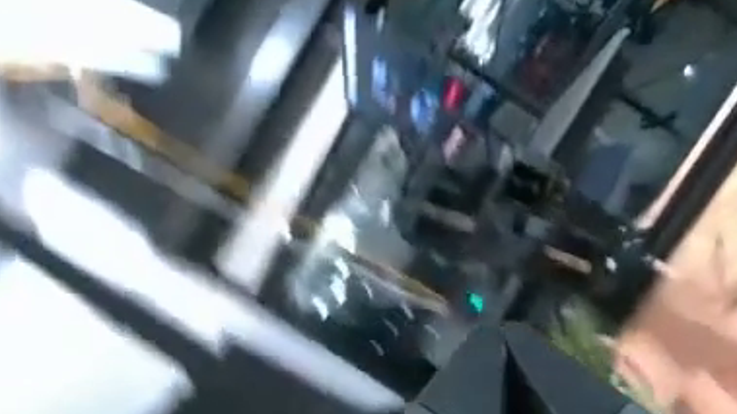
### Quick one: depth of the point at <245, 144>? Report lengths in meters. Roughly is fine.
The point at <245, 144> has a depth from the camera of 3.9 meters.

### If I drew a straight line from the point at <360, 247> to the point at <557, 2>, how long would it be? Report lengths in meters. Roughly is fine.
The point at <360, 247> and the point at <557, 2> are 1.8 meters apart.

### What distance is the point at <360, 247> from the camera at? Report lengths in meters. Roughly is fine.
The z-distance from the camera to the point at <360, 247> is 3.9 meters.

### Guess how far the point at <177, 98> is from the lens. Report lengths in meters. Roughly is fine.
In this image, the depth of the point at <177, 98> is roughly 3.9 meters.

